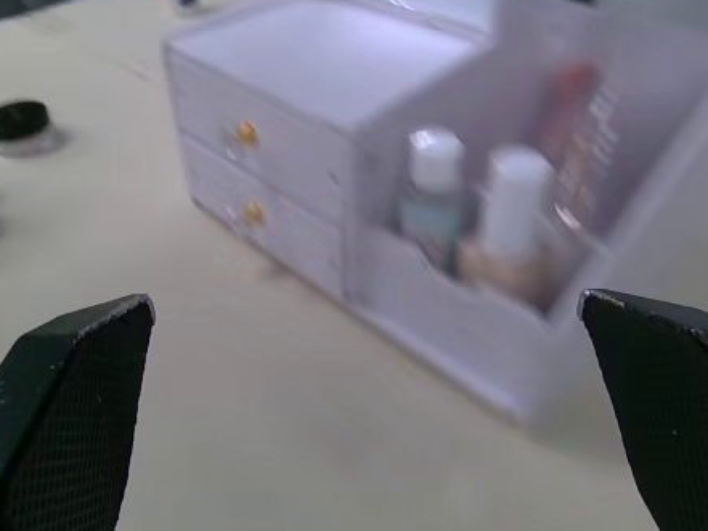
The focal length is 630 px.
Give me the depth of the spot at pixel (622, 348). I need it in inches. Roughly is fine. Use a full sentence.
The depth of the spot at pixel (622, 348) is 4 in.
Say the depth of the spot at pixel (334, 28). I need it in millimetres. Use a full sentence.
From the viewpoint of this photo, the spot at pixel (334, 28) is 396 mm away.
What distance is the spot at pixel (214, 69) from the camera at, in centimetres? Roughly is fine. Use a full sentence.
Relative to the camera, the spot at pixel (214, 69) sits at a depth of 35 cm.
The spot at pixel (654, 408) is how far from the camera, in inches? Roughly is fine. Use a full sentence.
The spot at pixel (654, 408) lies at roughly 3 in from the camera.
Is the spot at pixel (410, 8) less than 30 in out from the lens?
Yes.
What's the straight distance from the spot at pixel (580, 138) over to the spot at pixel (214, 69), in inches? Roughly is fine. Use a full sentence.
Taking depth into account, the spot at pixel (580, 138) and the spot at pixel (214, 69) are 8 in apart.
